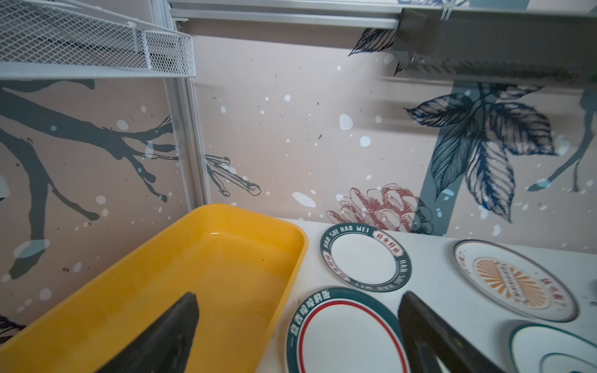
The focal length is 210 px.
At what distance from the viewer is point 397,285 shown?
37.5cm

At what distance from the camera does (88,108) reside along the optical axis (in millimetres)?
285

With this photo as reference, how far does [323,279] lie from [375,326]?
106mm

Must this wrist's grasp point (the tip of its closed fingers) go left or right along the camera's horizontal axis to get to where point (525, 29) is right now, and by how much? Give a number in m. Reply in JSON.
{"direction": "right", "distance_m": 0.254}

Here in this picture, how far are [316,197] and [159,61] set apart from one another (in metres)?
0.393

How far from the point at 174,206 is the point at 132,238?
4.52 inches

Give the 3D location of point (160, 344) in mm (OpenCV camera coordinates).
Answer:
(-45, 50, 69)

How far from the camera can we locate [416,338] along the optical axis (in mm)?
82

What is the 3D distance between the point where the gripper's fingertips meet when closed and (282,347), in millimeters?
255

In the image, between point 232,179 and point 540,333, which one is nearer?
point 540,333

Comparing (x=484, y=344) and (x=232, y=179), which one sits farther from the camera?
(x=232, y=179)

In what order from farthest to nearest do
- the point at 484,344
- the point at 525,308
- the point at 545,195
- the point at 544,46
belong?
the point at 545,195 → the point at 525,308 → the point at 484,344 → the point at 544,46

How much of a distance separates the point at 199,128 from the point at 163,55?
200mm

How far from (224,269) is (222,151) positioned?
25.4 centimetres

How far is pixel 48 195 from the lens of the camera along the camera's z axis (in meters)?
0.251

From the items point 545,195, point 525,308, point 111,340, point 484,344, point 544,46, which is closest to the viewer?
point 544,46

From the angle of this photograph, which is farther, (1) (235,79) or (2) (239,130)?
(2) (239,130)

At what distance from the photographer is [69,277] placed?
28.0 cm

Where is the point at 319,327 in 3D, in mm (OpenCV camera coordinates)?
(33, 202, 311)

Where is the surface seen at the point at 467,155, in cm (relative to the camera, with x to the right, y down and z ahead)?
(37.5, -5.3, 46.2)

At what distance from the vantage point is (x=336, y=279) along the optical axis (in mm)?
392

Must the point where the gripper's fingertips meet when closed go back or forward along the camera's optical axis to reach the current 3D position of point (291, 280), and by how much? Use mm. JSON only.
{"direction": "forward", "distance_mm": 203}

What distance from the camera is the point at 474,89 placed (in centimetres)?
41.3

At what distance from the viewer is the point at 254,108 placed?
463 mm

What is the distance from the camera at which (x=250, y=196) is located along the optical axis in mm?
548

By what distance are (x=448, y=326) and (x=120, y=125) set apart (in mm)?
443

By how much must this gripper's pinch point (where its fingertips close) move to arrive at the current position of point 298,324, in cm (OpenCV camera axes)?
(0.2, 14.2, 20.8)
